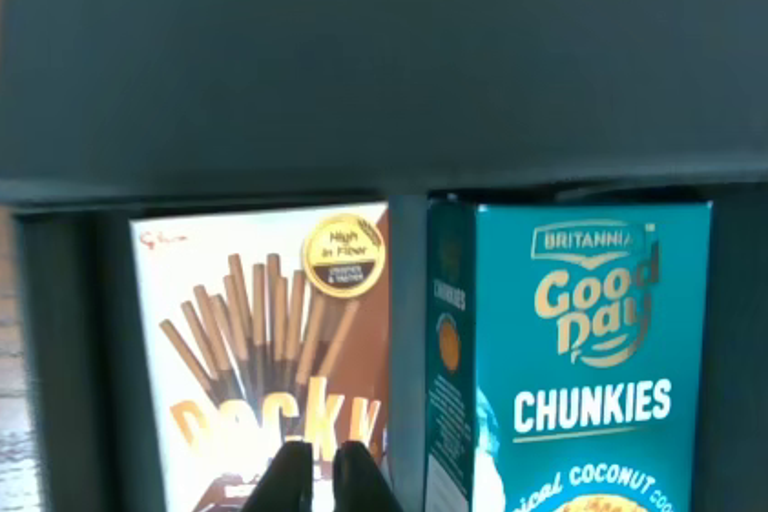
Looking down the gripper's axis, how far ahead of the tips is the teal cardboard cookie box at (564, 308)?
~78 millimetres.
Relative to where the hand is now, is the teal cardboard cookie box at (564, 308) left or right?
Right.
